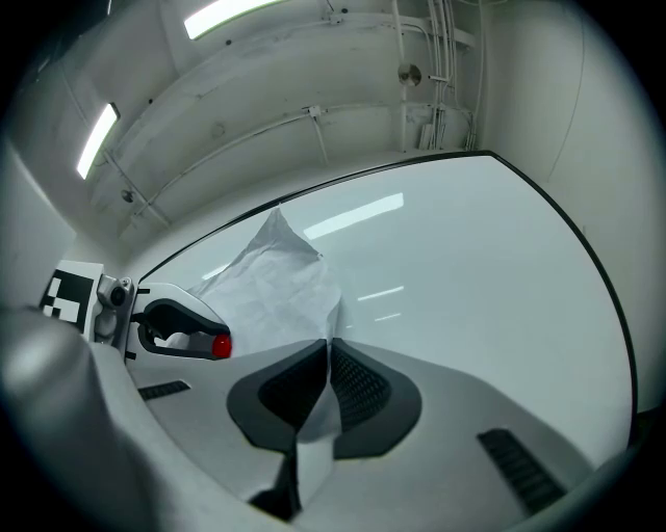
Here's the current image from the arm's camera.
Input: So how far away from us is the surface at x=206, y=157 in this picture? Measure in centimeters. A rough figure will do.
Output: 112
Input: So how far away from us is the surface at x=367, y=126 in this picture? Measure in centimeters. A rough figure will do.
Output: 116
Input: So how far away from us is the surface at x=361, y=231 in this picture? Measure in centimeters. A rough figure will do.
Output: 18
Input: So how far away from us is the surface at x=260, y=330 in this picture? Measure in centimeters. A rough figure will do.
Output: 15
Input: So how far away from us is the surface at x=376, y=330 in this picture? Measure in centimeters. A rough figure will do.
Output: 12
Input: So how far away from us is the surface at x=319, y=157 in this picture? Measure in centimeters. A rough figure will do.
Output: 133
